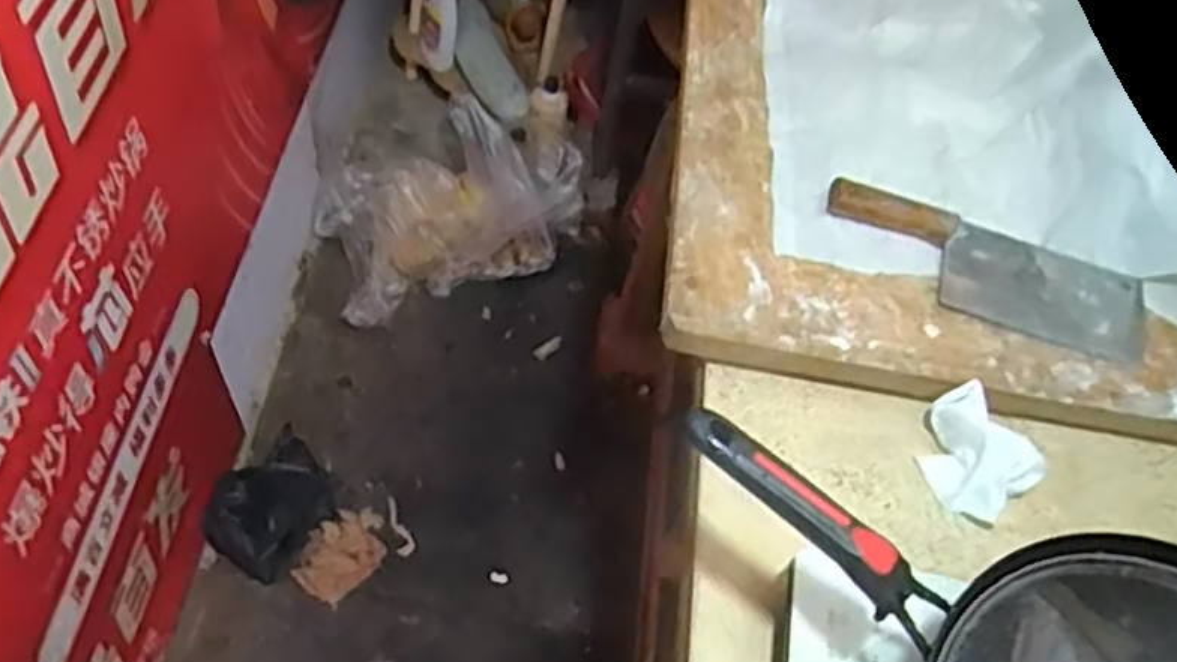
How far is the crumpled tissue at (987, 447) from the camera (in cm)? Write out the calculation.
Endpoints: (934, 400), (1018, 496)
Actual size ≈ 10.3 cm
Size in the image = √((1018 - 934)² + (496 - 400)²) = 128 px
Focal length ≈ 940 px
Depth = focal length × actual size / size in the image = 940 × 10.3 / 128 = 75.6 cm
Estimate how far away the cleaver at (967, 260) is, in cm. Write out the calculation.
Endpoints: (827, 211), (1145, 324)
Actual size ≈ 29.6 cm
Size in the image = √((1145 - 827)² + (324 - 211)²) = 337 px
Depth = focal length × actual size / size in the image = 940 × 29.6 / 337 = 82.6 cm
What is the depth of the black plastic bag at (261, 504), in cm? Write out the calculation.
Endpoints: (212, 549), (311, 451)
Actual size ≈ 22.0 cm
Size in the image = √((311 - 212)² + (549 - 451)²) = 139 px
Depth = focal length × actual size / size in the image = 940 × 22.0 / 139 = 148.8 cm
